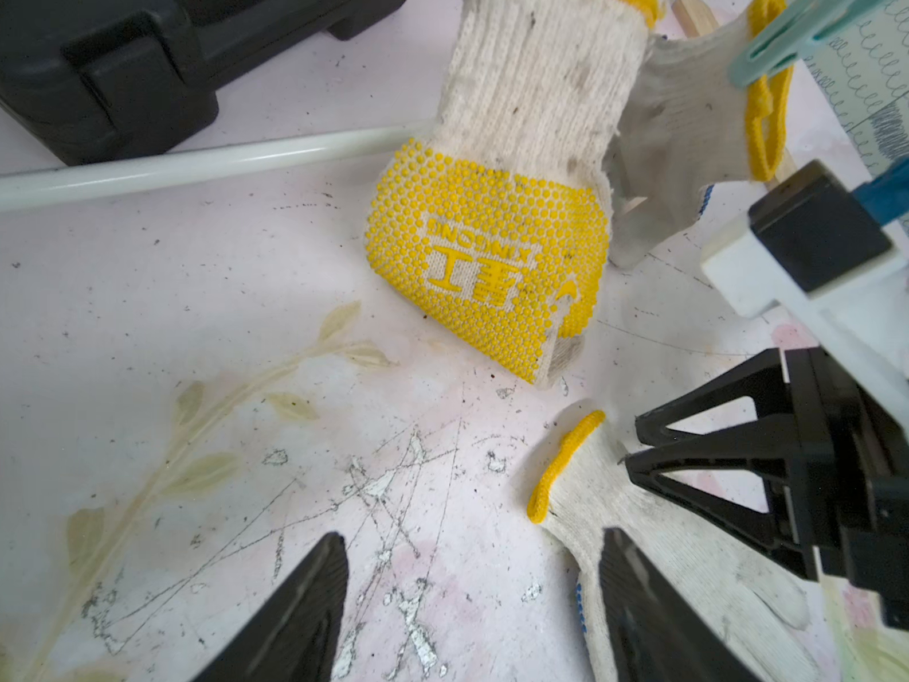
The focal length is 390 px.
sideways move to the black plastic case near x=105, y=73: Left: 0.143 m
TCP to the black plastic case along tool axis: 0.114 m
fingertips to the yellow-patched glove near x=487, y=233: 0.117 m
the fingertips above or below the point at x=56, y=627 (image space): Above
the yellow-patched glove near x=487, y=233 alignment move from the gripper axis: Right: 0.006 m, then up: 0.049 m
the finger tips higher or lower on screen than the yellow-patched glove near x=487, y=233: Lower
